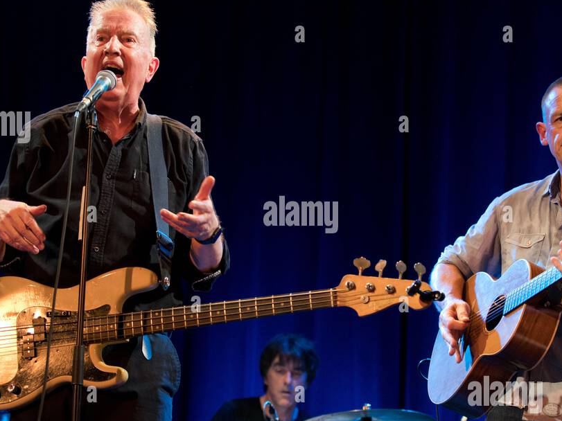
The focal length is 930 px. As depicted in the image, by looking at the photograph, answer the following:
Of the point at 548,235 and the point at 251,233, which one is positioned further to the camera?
the point at 251,233

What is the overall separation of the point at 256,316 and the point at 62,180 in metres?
0.82

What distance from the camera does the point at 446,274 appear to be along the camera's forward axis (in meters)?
3.79

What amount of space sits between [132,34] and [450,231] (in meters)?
3.11

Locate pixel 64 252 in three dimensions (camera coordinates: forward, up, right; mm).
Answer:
(3146, -141, -728)

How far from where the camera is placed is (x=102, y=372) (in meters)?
2.95

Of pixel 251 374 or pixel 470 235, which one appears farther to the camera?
pixel 251 374

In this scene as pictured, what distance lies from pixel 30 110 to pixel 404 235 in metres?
2.65

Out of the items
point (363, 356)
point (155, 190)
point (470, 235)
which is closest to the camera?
point (155, 190)

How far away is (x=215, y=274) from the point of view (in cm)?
322

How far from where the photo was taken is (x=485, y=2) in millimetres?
6192

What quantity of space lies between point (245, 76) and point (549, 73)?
2004 mm

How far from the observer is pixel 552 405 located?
3.14m

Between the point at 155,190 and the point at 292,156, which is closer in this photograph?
the point at 155,190

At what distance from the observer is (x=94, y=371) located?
2958mm

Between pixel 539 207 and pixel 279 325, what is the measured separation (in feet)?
9.71

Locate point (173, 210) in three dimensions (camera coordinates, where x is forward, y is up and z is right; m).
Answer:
(3.24, 0.00, -0.37)

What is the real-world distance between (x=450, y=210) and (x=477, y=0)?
1.42 metres

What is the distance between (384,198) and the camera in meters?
6.14

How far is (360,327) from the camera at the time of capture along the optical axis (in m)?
6.14

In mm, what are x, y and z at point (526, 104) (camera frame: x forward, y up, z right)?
(6046, 685, 1591)

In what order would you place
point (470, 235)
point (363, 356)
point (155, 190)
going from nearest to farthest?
point (155, 190), point (470, 235), point (363, 356)

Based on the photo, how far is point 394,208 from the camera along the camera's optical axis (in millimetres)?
6096
